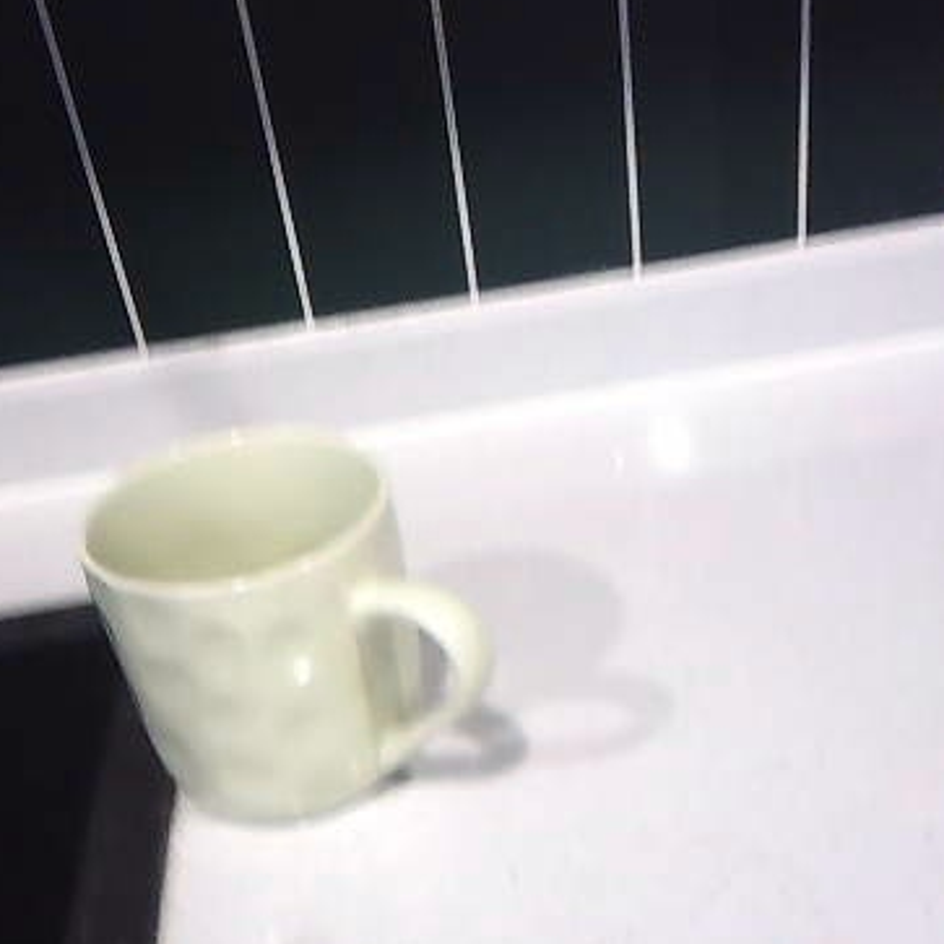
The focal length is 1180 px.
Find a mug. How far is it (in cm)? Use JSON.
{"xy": [261, 625], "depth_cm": 30.5}
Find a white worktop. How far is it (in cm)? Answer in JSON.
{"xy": [856, 721], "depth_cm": 35.6}
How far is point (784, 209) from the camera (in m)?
0.544
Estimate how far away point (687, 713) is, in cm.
37.0
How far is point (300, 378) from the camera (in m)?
0.543
